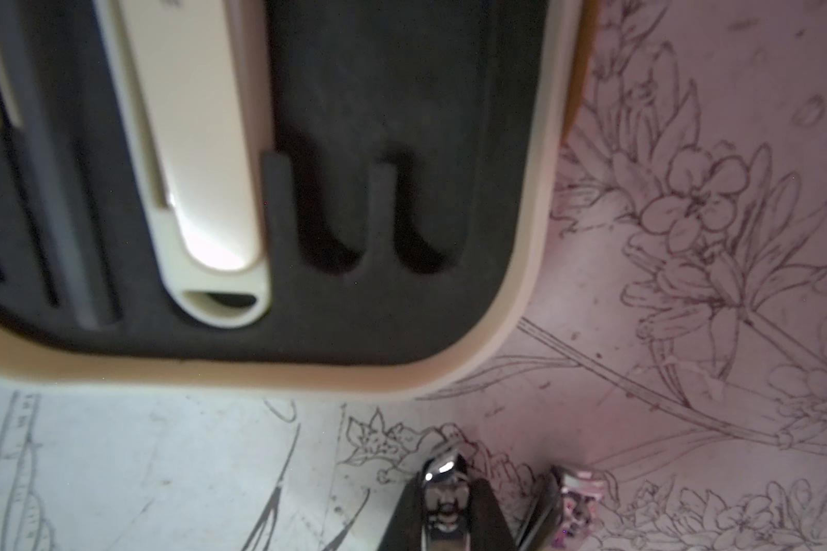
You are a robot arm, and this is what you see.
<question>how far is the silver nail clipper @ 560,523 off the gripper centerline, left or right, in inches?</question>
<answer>Right 1.2 in.</answer>
